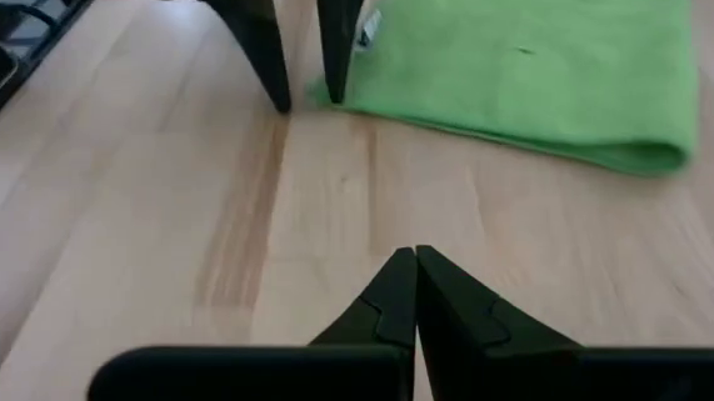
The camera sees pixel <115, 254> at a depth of 0.181 m.
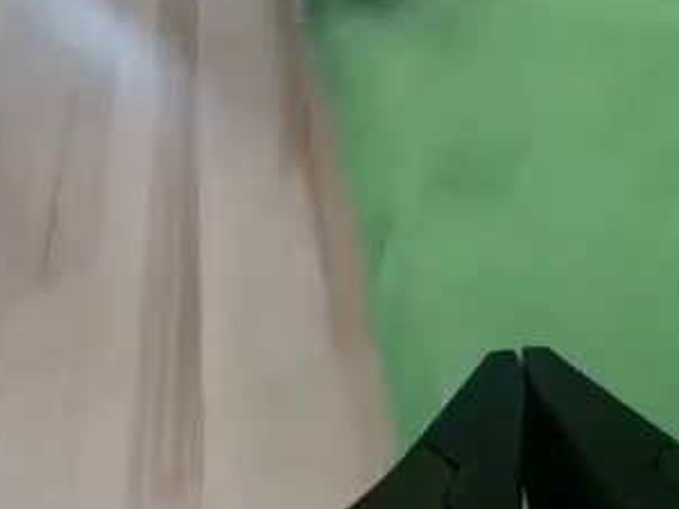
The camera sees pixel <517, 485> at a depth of 0.064 m.
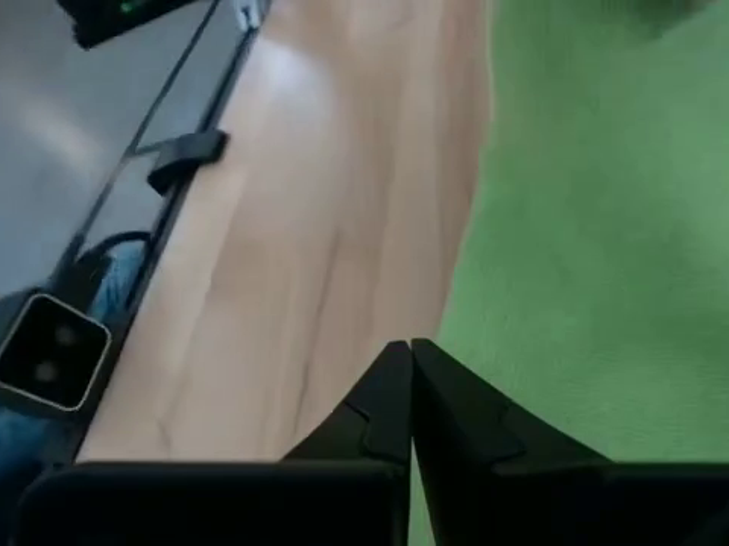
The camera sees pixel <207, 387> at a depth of 0.207 m.
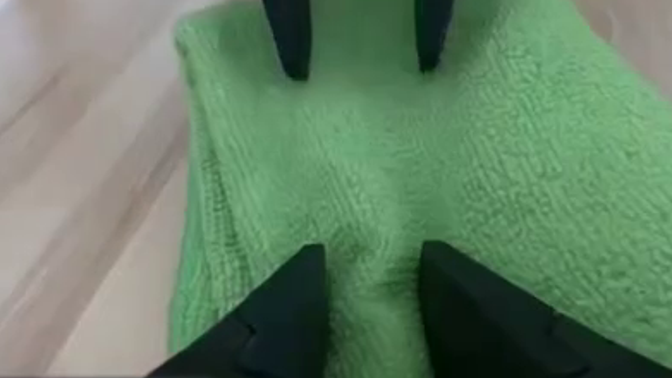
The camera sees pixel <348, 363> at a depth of 0.096 m.
